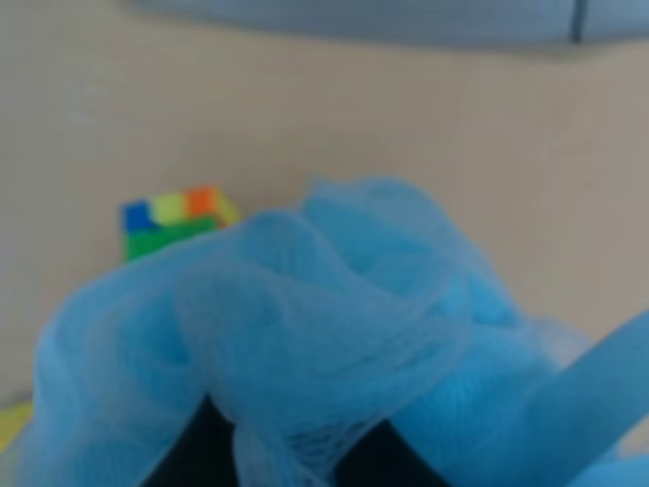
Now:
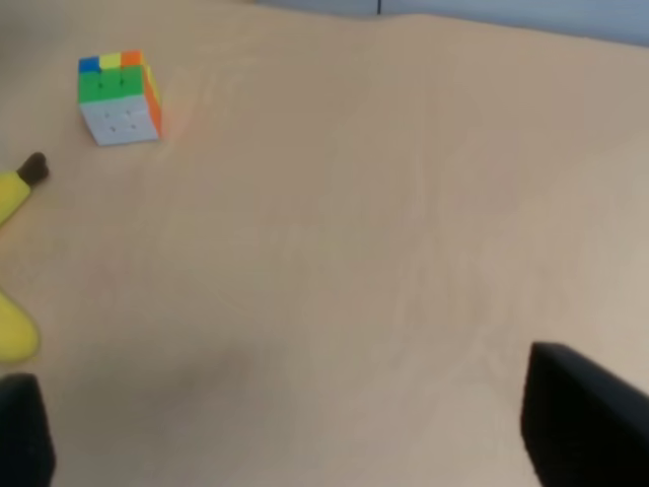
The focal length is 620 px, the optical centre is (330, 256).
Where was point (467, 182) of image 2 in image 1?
out of view
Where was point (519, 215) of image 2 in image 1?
out of view
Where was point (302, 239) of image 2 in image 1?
out of view
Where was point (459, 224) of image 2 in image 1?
out of view
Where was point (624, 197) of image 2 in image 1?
out of view
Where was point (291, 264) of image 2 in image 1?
out of view
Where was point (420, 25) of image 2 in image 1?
out of view
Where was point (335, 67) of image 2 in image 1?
[512, 182]
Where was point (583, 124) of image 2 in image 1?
out of view
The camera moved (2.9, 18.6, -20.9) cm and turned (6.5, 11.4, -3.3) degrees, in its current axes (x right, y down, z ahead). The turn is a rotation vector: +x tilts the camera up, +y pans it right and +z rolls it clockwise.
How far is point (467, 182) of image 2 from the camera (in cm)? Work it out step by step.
In image 1: out of view, so can't triangulate
Depth by eye ≈ 52.7 cm
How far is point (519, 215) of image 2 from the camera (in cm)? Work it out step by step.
In image 1: out of view, so can't triangulate
Depth by eye ≈ 50.9 cm
